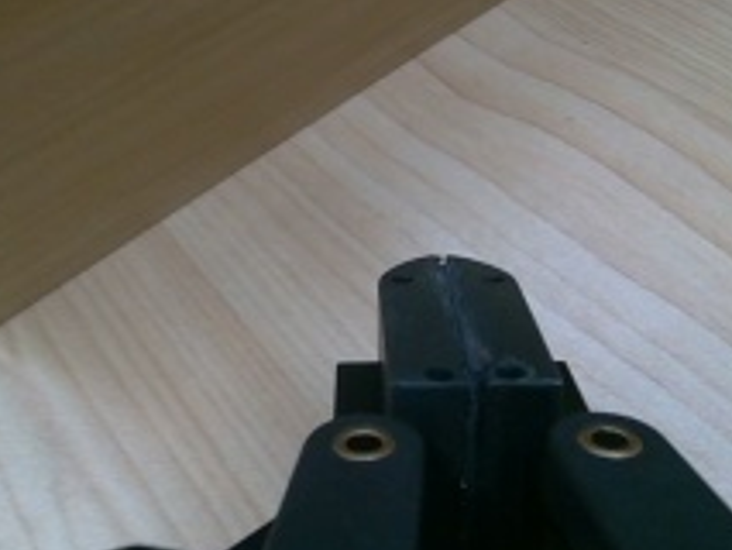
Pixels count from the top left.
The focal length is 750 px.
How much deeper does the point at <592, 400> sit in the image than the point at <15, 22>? 2.2 cm
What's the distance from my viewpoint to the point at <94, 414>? 13.2 cm
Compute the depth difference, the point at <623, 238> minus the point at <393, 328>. 5.9 cm
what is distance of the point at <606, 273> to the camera 14.1 cm
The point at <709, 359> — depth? 13.1 cm
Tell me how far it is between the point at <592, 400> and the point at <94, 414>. 8.7 cm
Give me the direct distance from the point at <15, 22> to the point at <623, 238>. 11.1 cm
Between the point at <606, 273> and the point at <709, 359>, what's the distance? 2.4 cm
